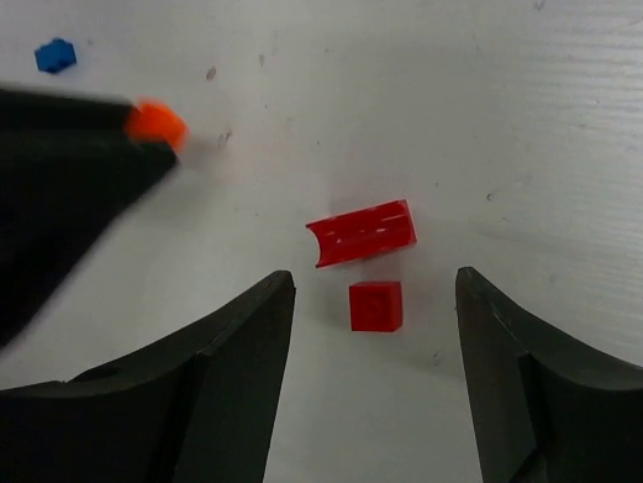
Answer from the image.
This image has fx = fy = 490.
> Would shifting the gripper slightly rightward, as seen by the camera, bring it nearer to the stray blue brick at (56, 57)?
no
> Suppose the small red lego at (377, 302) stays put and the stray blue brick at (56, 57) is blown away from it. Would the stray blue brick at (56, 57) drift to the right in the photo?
no
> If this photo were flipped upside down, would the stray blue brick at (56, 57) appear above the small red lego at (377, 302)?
no
